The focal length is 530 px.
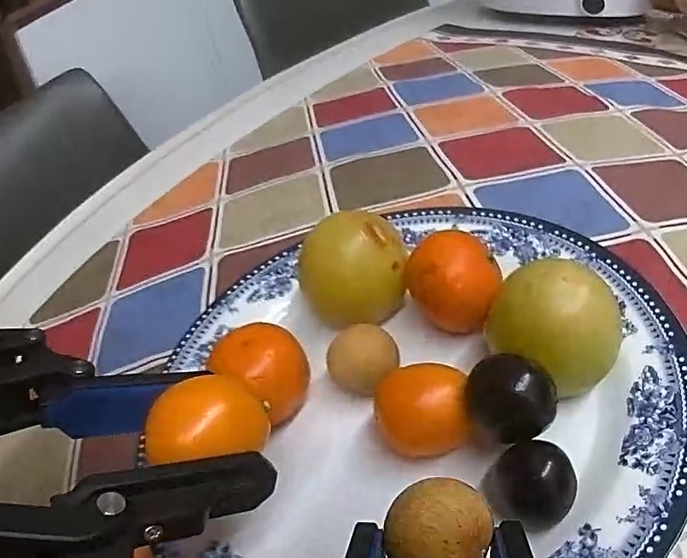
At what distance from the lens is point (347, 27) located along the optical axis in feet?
2.74

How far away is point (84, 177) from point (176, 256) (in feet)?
1.83

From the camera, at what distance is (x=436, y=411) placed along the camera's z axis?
15.9 cm

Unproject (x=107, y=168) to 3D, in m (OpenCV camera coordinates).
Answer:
(-0.385, -0.194, 0.788)

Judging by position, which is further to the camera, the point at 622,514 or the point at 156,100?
the point at 156,100

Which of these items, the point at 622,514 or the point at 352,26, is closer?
the point at 622,514

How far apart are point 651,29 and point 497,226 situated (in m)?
0.54

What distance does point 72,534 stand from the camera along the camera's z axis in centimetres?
9.0

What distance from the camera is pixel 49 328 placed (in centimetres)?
31.6

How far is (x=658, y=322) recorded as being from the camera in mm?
176

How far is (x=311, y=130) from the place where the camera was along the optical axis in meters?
0.43

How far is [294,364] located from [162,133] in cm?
98.9

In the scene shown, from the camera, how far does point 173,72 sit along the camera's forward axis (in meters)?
1.01

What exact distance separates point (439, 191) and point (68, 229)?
1.089ft

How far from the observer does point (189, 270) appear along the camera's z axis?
31.1 centimetres

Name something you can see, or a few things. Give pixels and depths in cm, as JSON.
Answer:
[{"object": "tan round fruit", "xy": [439, 539], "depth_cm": 9.8}, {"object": "dark plum", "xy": [532, 484], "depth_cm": 13.4}, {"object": "plated oranges", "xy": [264, 369], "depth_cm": 18.4}, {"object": "orange fruit", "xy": [206, 420], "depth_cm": 13.6}, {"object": "plate", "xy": [673, 424], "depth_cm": 14.3}]

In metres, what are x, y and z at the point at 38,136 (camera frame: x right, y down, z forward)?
(-0.488, -0.251, 0.722)

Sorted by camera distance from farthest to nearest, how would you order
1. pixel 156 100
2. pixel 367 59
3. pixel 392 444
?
pixel 156 100, pixel 367 59, pixel 392 444
